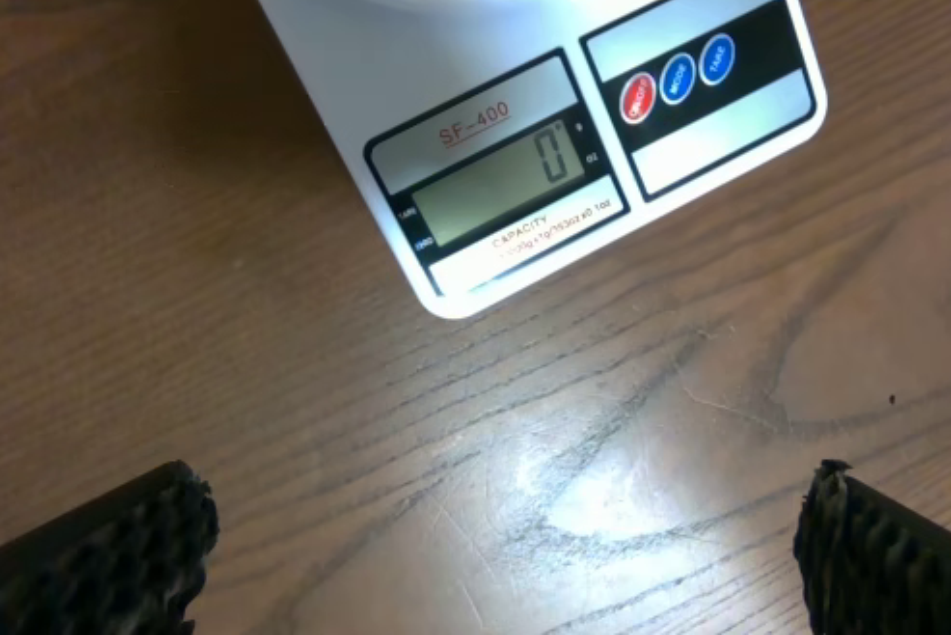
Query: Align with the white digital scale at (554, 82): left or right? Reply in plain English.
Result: Confirmed: right.
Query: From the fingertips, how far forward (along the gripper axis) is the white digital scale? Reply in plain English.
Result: 12.7 centimetres more.
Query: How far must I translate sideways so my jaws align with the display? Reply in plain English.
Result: Approximately 0.6 centimetres to the right.
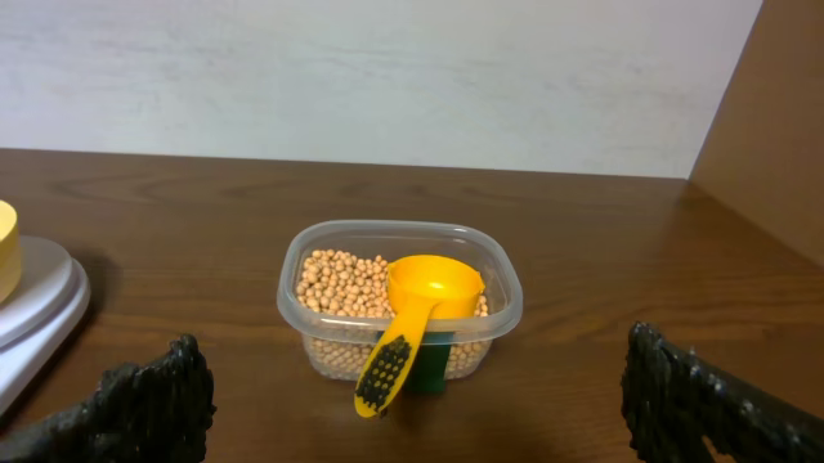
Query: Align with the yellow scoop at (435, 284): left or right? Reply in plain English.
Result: Confirmed: right.
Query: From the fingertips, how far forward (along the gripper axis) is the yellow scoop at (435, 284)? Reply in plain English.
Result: 18.6 centimetres more.
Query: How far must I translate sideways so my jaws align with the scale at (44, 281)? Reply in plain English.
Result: Approximately 25.7 centimetres to the left.
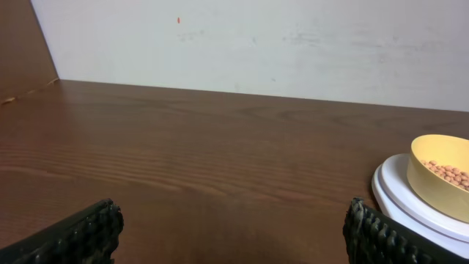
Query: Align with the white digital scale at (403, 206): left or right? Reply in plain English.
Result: Confirmed: right.
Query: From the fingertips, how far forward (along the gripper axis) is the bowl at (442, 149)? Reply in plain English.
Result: 20.1 centimetres more.
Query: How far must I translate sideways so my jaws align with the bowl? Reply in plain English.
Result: Approximately 27.3 centimetres to the right.
